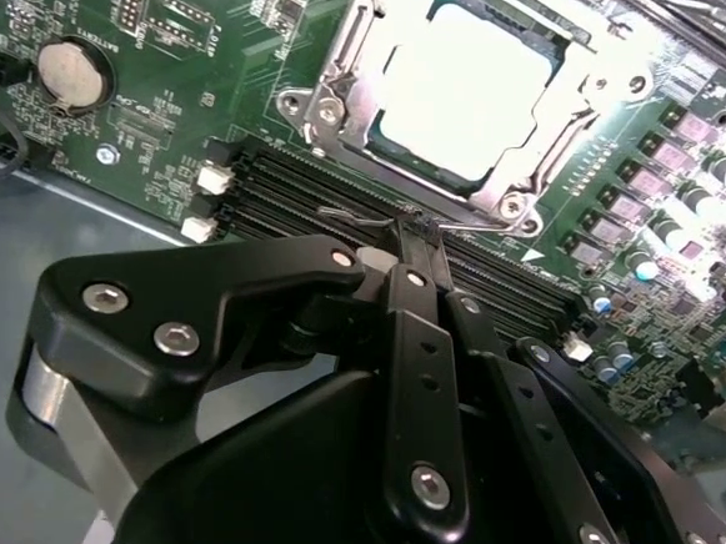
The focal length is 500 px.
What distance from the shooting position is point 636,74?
0.490ft

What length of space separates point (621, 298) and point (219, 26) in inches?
6.83

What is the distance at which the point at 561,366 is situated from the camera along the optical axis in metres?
0.117

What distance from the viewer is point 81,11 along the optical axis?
154 millimetres

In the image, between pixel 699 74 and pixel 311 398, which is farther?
pixel 699 74

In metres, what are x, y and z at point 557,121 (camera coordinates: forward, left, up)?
(0.154, -0.061, 0.047)

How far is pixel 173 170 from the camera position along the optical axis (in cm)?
17.9

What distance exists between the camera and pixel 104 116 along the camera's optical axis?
171 millimetres

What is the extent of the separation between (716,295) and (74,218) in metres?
0.241

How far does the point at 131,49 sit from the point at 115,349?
0.424 ft

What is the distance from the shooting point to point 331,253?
4.45 inches

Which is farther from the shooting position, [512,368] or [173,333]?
[512,368]

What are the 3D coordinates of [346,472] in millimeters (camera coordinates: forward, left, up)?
(69, 2, -28)

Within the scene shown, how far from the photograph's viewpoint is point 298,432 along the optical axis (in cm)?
7.2

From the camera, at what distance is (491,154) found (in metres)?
0.160

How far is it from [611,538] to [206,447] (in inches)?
2.25

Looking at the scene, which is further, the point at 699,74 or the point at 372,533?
the point at 699,74
